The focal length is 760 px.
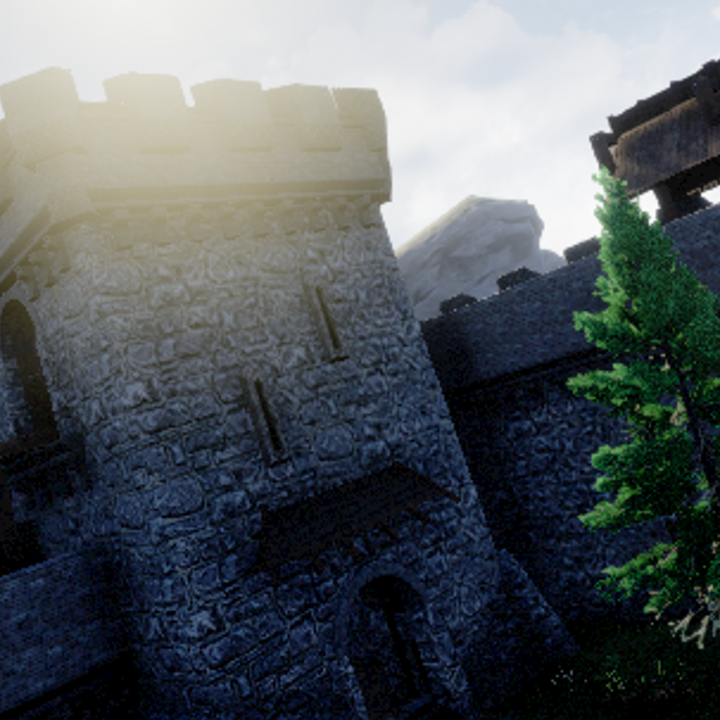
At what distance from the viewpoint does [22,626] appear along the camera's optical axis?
16.0 meters

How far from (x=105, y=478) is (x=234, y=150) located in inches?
339

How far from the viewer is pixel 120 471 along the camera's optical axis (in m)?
16.5

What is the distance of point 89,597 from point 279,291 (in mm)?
8649

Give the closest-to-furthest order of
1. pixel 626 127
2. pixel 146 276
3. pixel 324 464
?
1. pixel 146 276
2. pixel 324 464
3. pixel 626 127

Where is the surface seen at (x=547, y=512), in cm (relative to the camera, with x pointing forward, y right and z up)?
(2610, 594, -491)

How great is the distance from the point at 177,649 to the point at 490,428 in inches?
562

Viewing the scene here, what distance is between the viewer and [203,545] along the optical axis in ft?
52.7

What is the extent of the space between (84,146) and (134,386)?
210 inches

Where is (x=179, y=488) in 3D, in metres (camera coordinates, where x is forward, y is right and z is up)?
(16.00, -3.93, -2.72)

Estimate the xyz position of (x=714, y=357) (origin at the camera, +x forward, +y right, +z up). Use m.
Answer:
(14.19, 6.06, 0.08)

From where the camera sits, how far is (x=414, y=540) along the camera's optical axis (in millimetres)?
20222

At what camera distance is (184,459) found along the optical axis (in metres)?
16.3

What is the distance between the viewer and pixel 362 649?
24242 millimetres

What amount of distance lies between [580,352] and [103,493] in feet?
47.2

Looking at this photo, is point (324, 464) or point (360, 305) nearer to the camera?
point (324, 464)

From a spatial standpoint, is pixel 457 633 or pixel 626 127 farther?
pixel 626 127

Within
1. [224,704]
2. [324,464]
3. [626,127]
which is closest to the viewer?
[224,704]

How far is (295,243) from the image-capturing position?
20.2 metres

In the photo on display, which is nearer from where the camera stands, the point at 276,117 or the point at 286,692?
the point at 286,692

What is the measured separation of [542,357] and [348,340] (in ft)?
23.6

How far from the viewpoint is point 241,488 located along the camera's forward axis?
17.1 m

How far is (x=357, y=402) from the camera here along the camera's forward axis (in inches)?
793
